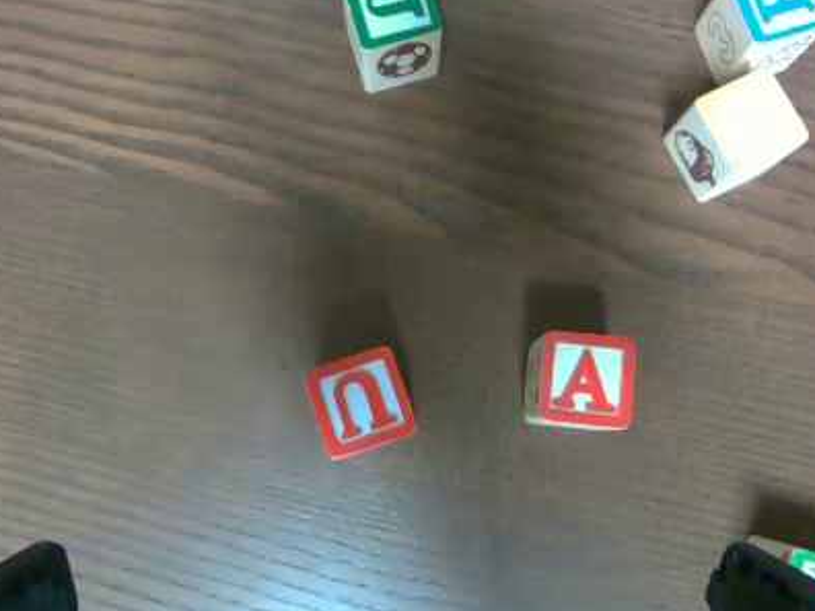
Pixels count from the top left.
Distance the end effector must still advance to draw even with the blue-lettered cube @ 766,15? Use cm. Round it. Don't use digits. nineteen centimetres
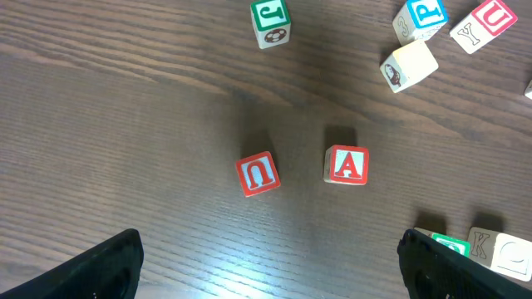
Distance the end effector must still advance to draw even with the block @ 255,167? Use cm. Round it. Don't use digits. twelve centimetres
